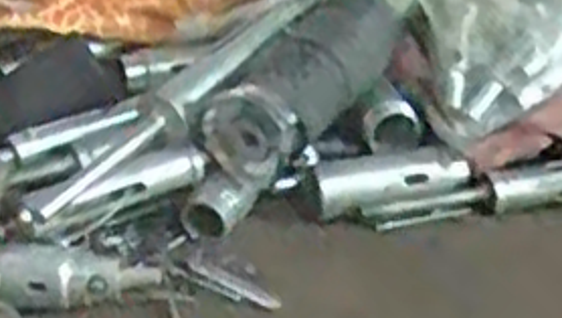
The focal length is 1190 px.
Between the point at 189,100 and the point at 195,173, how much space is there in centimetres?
3.1

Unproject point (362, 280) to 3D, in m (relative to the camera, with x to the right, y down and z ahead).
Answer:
(0.033, 0.050, 0.493)

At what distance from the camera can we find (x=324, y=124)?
51.3 centimetres

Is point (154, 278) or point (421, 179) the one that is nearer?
point (154, 278)

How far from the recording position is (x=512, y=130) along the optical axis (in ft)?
1.749

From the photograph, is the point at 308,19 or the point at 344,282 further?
the point at 308,19

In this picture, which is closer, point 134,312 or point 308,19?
point 134,312

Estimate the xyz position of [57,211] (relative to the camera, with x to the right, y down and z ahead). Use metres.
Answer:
(-0.087, 0.020, 0.458)

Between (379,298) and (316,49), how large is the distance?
11.3 centimetres

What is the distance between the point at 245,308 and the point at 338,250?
0.194 ft

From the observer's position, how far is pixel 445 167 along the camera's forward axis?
1.724 ft

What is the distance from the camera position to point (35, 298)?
1.491 feet

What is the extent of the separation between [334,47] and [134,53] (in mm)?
91

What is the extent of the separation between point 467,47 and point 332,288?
0.133 m

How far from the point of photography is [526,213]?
20.73 inches

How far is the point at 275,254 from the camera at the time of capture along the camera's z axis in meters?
0.506

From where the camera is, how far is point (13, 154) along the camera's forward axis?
0.490 m

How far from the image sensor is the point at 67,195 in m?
0.459

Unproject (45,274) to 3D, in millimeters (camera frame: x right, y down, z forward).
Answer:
(-91, 45, 458)

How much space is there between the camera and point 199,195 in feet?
1.640

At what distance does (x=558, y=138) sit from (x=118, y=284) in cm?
21.0
